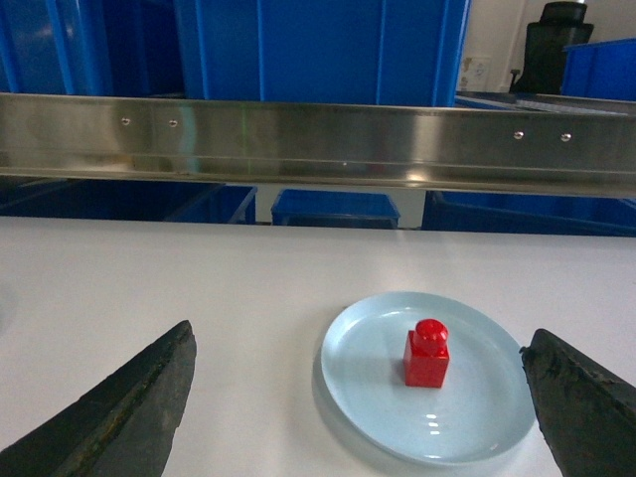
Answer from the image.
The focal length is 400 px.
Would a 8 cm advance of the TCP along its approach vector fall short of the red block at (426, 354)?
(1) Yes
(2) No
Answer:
1
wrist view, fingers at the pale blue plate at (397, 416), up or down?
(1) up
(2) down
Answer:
2
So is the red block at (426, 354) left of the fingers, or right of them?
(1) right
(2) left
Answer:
1
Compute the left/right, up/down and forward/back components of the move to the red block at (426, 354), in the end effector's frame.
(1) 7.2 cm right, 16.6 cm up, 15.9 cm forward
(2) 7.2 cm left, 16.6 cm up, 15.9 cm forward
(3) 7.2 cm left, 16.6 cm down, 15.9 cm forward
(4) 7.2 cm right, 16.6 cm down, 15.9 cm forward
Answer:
4
